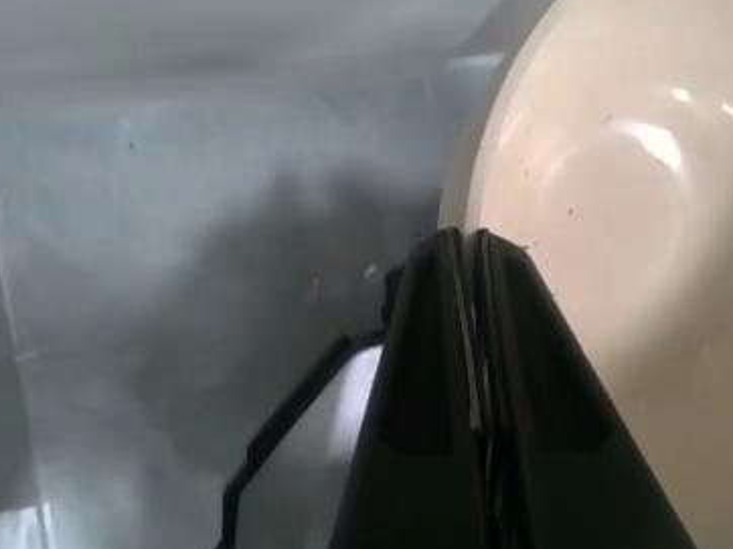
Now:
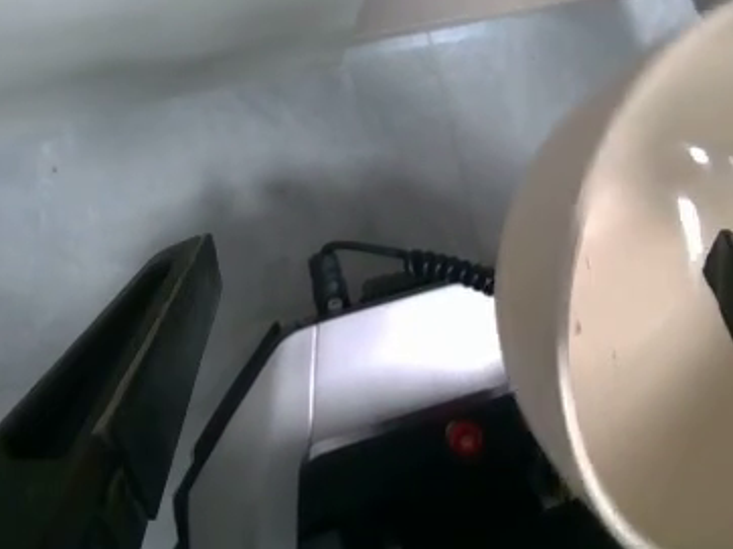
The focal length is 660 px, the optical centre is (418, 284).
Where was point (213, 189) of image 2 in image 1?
[283, 183]
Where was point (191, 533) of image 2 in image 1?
[237, 533]
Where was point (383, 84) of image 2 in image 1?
[465, 97]
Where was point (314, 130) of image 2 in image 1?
[391, 136]
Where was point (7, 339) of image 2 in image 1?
[64, 308]
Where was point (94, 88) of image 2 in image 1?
[192, 76]
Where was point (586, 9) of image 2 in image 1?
hidden
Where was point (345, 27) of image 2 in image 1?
[451, 45]
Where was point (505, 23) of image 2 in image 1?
hidden
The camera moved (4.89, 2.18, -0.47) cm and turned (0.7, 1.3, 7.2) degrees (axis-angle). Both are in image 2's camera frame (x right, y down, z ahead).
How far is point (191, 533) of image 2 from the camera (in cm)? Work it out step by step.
Match in image 1: (237, 533)
Lens distortion: small
Without the rotation = (237, 533) rotated by (-0.7, -1.3, -7.2) degrees = (254, 566)
Shift in x = 254 - 191 = 63 px
Pixels from centre = 254 - 418 = -164 px
Depth = (focal length * move right - pixels from centre * move ahead) / shift = (660 * 4.89 - (-164) * (-0.47)) / 63 = (3227.4 - 77.08) / 63 = 3150.32 / 63 = 50.0 cm
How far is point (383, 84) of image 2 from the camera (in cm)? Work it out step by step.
Match in image 1: (465, 97)
Lens distortion: small
Without the rotation = (465, 97) rotated by (-0.7, -1.3, -7.2) degrees = (427, 102)
Shift in x = 427 - 383 = 44 px
Pixels from centre = 427 - 418 = 9 px
Depth = (focal length * move right - pixels from centre * move ahead) / shift = (660 * 4.89 - 9 * (-0.47)) / 44 = (3227.4 - (-4.23)) / 44 = 3231.63 / 44 = 73.4 cm
